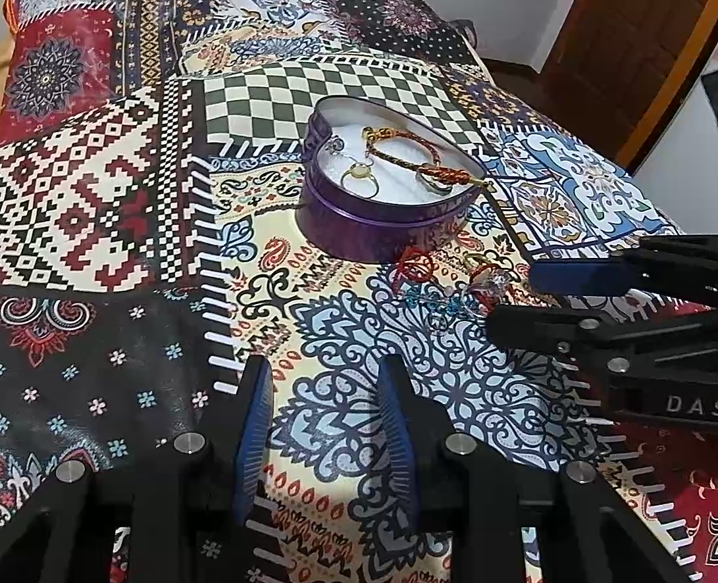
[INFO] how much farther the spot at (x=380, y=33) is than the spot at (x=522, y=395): 40.0 centimetres
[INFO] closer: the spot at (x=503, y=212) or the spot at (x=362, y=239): the spot at (x=362, y=239)
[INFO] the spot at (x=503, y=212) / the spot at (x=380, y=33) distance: 47.8 centimetres
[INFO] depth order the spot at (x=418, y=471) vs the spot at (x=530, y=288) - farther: the spot at (x=530, y=288)
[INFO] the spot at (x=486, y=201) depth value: 24.1 centimetres
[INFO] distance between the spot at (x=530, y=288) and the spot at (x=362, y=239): 9.8 centimetres
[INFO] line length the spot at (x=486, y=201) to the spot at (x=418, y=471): 20.3 centimetres
